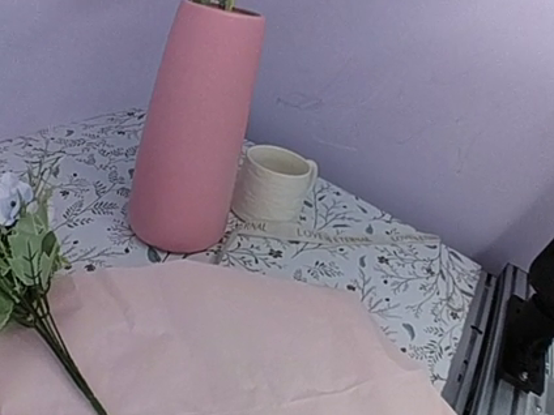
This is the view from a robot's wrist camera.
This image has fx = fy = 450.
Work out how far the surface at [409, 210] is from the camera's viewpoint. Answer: 79.1 centimetres.
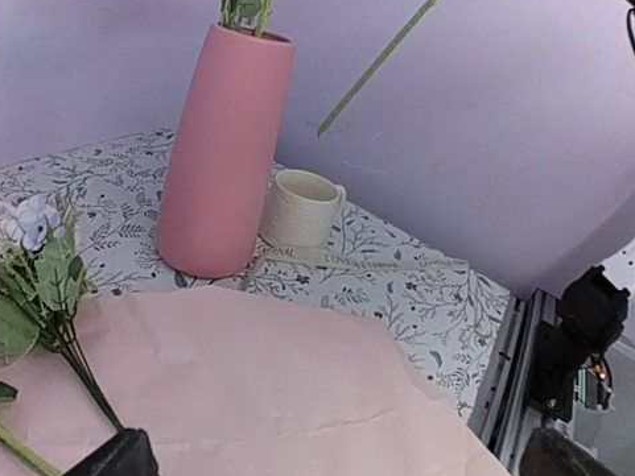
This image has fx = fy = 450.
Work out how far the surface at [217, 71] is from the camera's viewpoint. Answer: 39.2 centimetres.
